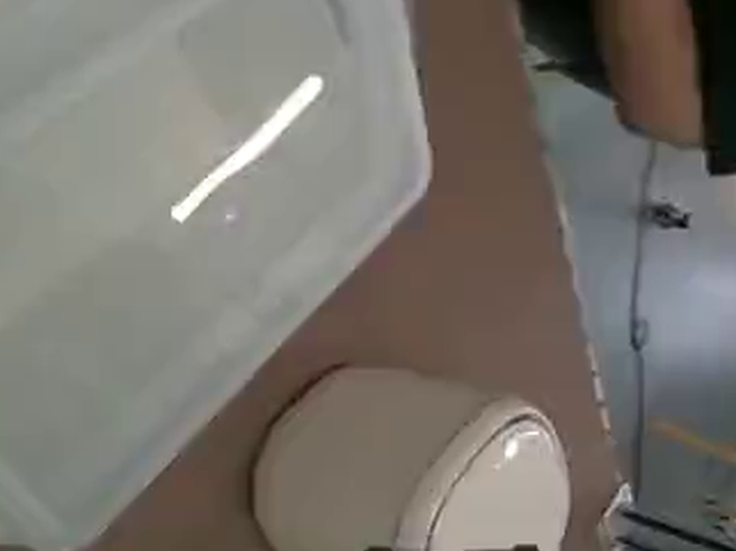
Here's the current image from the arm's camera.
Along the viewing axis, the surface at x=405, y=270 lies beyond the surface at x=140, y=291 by 0.253 m.
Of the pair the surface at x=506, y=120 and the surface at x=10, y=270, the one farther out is the surface at x=506, y=120.
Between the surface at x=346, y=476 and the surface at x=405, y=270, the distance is 0.160 m.
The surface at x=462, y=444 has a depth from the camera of 0.446 m.
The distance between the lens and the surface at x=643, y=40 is 0.778 m.
